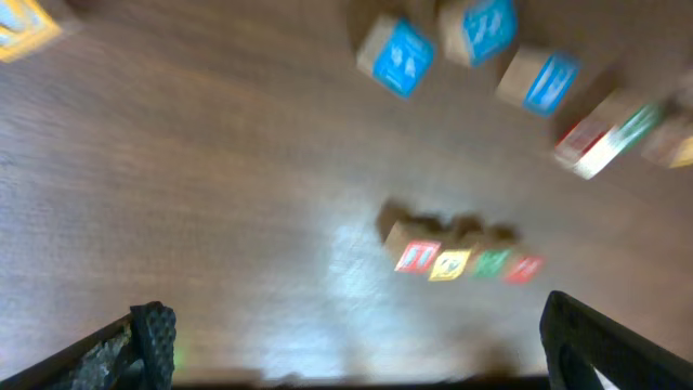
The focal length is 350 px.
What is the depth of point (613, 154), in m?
0.296
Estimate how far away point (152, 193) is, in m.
0.235
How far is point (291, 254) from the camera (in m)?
0.294
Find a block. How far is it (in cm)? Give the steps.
Pixel: (395, 55)
Opposite edges: (368, 35), (425, 73)
Span in pixels = √((425 - 368)² + (73 - 35)²) = 69 px
Physical span ≈ 4.3 cm
Distance = focal length · physical span / span in pixels = 350 · 4.3 / 69 = 21.8 cm
